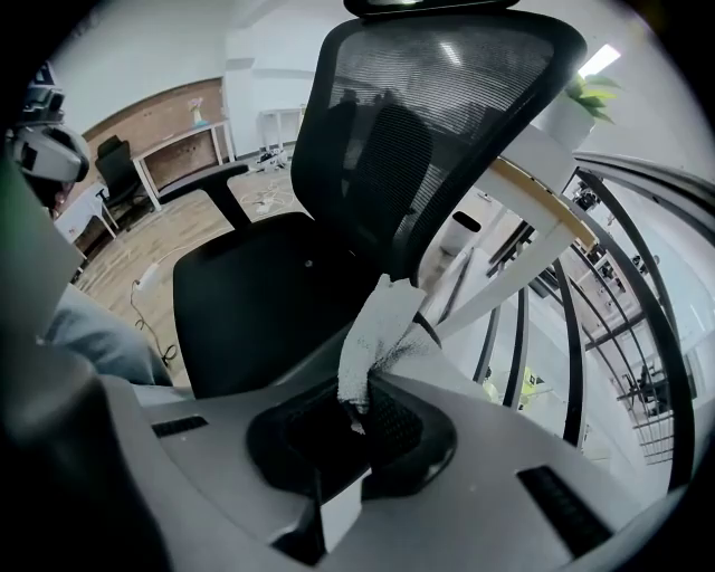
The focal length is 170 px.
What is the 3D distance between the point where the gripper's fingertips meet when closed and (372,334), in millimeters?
28

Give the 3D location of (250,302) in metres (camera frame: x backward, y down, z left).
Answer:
(-0.320, 0.030, 0.227)

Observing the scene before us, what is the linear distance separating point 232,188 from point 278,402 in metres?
2.265

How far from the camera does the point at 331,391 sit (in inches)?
3.36

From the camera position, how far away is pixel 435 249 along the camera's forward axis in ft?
3.965

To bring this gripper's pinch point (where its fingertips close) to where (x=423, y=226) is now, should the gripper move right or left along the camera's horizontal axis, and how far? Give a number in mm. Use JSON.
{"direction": "right", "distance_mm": 100}

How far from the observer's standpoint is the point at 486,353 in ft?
1.689

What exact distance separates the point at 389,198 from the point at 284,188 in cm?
173.3

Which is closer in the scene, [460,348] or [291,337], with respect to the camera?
[291,337]

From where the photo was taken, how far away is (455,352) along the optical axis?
545mm

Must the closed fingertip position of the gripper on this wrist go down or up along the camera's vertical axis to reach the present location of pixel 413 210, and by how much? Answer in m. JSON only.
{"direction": "up", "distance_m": 0.166}

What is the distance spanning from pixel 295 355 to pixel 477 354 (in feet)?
2.059

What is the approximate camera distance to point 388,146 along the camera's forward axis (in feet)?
0.704

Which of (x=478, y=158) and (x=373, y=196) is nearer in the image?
(x=478, y=158)

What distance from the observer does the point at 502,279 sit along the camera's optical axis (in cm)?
34.8

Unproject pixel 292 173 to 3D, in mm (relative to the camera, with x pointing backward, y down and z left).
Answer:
(-402, -321, 186)

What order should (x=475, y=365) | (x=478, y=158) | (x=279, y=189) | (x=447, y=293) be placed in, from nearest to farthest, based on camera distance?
(x=478, y=158) < (x=475, y=365) < (x=447, y=293) < (x=279, y=189)

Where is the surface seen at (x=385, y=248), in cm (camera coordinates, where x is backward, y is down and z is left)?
(-29.7, -7.1, -4.9)

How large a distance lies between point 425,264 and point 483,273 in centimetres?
42.6

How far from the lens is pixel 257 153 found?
7.119ft

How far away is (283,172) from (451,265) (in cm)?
213.4

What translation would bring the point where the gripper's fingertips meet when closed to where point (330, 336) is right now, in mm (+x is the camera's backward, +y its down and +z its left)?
(-200, 38, 46)

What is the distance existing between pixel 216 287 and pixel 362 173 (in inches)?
15.48

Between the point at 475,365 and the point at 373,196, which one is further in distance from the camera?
the point at 475,365

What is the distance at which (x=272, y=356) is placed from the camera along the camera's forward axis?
0.271m

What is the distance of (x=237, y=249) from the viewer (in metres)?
0.387

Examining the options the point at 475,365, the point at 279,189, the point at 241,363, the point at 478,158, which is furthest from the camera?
the point at 279,189
